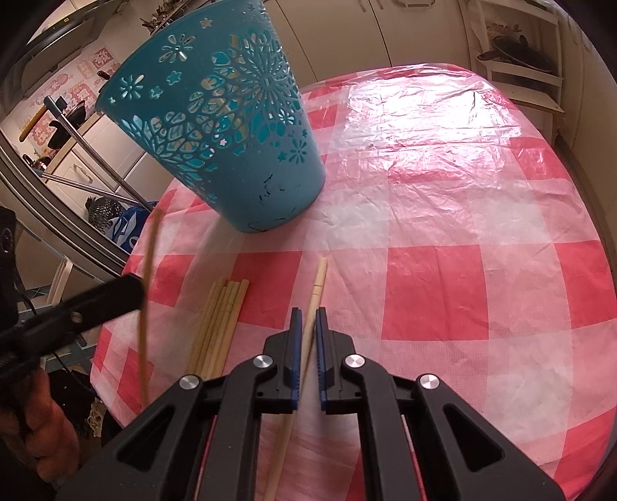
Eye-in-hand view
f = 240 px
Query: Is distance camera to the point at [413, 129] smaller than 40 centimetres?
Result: yes
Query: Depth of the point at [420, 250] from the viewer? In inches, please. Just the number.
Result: 5.0
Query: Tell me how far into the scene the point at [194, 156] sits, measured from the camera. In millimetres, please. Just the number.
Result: 116
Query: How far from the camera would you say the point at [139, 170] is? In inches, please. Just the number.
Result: 35.0
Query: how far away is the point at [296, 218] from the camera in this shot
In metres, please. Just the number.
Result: 0.180
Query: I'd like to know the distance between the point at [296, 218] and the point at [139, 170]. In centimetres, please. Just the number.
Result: 117.1
